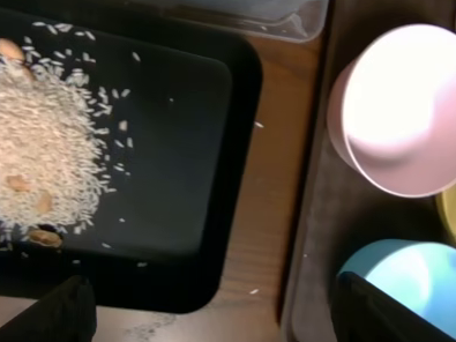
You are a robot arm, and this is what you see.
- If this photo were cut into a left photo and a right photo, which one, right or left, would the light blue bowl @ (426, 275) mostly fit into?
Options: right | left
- right
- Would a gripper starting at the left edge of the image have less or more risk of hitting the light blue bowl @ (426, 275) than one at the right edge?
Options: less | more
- less
